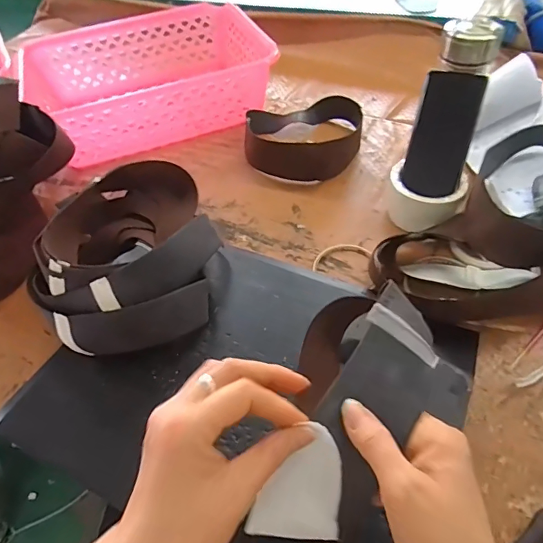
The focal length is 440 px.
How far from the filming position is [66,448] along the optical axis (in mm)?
479

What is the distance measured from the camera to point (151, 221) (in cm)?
57.8

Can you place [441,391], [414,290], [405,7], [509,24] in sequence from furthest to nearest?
[405,7], [509,24], [414,290], [441,391]

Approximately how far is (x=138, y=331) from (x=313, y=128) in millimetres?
484

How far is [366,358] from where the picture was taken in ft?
0.958

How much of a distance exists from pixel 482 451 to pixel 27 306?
534 mm

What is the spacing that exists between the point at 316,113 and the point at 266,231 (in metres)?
0.280

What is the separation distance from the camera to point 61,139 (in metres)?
0.597

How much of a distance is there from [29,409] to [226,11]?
2.614 feet

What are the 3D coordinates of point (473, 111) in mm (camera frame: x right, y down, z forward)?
(247, -195, 542)

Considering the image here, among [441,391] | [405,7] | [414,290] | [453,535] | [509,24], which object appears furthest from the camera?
[405,7]

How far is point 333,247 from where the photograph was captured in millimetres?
583

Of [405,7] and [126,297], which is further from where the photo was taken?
[405,7]

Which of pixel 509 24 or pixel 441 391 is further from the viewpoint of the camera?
pixel 509 24

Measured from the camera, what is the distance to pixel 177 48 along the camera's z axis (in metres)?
0.918

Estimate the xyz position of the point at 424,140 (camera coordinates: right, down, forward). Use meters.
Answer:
(0.198, -0.170, 0.576)

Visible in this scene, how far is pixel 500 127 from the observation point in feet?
2.221

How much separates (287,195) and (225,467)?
0.477 m

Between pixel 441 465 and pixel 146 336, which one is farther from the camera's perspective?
pixel 146 336

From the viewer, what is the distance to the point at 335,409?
28.9 cm

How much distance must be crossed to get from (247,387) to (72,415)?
319mm

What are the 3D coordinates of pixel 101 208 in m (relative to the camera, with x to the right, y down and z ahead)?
(-0.231, -0.086, 0.604)

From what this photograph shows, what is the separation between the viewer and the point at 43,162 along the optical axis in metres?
0.583
